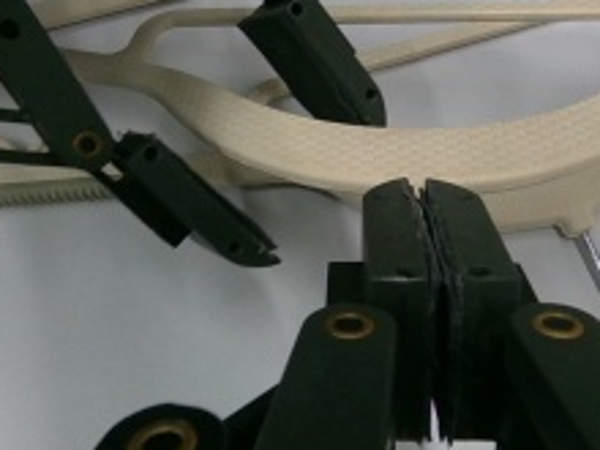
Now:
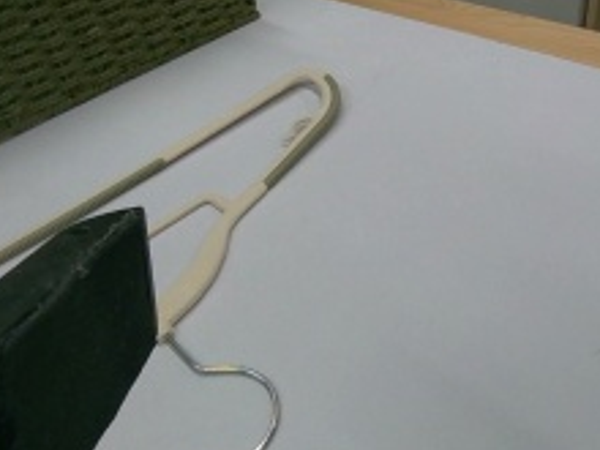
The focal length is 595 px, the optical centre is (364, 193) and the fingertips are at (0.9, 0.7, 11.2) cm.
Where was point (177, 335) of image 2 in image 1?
[597, 229]
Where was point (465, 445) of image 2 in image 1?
out of view
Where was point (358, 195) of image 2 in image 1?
out of view
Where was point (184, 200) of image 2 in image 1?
out of view
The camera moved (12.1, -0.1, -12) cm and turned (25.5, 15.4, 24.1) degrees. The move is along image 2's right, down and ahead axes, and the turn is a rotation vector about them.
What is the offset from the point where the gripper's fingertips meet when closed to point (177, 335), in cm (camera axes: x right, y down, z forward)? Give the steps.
Same point in image 1: (597, 229)
Lens distortion: small
Without the rotation = (597, 229) rotated by (-25.5, -15.4, -24.1) degrees = (493, 427)
Parallax in x = 493 - 177 = 316 px
Pixels from centre = 493 - 364 = 129 px
Depth = (focal length · move right - pixels from centre · move ahead) / parallax = (595 · 12.1 - 129 · (-12)) / 316 = (7199.5 - (-1548)) / 316 = 8747.5 / 316 = 27.7 cm
Right of the camera = (x - centre x) · depth / focal length = (177 - 364) · 27.7 / 595 = -8.7 cm
Down from the camera = (y - centre y) · depth / focal length = (335 - 193) · 27.7 / 595 = 6.6 cm
Offset = (right, down, depth) - fingertips = (-8.7, 6.6, 27.7) - (0.9, 0.7, 11.2) = (-9.6, 5.9, 16.5) cm
Between the fingers? no
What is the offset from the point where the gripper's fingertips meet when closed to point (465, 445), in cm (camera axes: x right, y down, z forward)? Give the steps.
Same point in image 1: out of view, so can't triangulate
Depth ≈ 22.1 cm
Right of the camera = (x - centre x) · depth / focal length = (465 - 364) · 22.1 / 595 = 3.8 cm
Down from the camera = (y - centre y) · depth / focal length = (445 - 193) · 22.1 / 595 = 9.4 cm
Offset = (right, down, depth) - fingertips = (3.8, 9.4, 22.1) - (0.9, 0.7, 11.2) = (2.9, 8.7, 10.9) cm
Between the fingers? no
